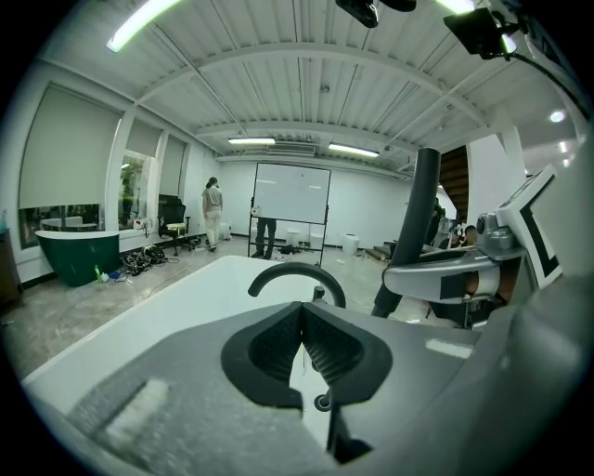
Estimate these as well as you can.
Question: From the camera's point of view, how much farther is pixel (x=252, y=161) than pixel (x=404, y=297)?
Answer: Approximately 2.35m.

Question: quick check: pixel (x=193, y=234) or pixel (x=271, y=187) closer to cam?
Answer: Pixel (x=271, y=187).

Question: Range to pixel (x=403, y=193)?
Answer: Approximately 3.84m.

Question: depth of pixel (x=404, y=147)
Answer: Approximately 2.28m.

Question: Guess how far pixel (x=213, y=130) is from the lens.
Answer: Approximately 2.44m.

